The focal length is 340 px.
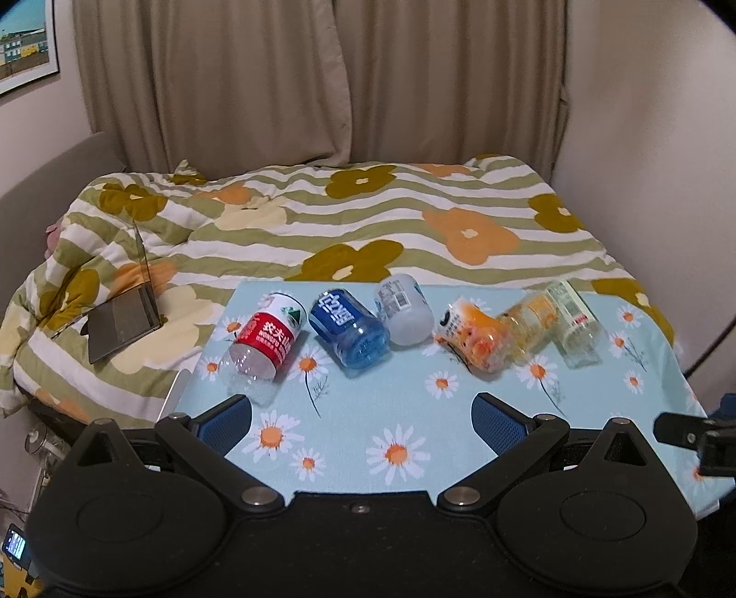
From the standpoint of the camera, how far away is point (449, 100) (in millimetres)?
1219

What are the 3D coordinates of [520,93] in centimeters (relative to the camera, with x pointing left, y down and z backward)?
(-70.0, -99.7, -115.0)

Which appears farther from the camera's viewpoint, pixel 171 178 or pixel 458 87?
pixel 171 178

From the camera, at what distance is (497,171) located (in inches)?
48.07

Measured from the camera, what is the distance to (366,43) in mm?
1025

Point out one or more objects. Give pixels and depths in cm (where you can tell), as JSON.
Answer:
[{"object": "wall", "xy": [644, 161]}, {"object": "red-label bottle", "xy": [265, 341], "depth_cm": 36.3}, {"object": "open laptop", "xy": [124, 318], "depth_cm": 73.1}, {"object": "daisy-print table", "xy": [368, 414], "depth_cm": 35.8}, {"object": "striped flower quilt", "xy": [368, 221], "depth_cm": 96.2}]

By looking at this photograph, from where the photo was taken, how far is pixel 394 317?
1.292 ft

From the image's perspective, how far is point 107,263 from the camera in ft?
2.691

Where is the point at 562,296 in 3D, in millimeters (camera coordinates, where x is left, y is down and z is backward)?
(-267, -30, -399)

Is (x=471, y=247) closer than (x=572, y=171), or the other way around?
(x=471, y=247)

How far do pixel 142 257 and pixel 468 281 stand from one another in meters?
0.784

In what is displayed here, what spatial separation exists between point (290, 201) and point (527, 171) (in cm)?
92.1

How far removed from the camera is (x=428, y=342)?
0.427 metres

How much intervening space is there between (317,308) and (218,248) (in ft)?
2.208

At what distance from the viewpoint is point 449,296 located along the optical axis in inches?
19.29

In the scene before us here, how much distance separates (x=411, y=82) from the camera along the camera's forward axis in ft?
3.834

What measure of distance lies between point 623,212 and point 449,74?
0.878 m

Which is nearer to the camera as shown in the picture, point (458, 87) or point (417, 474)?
point (417, 474)
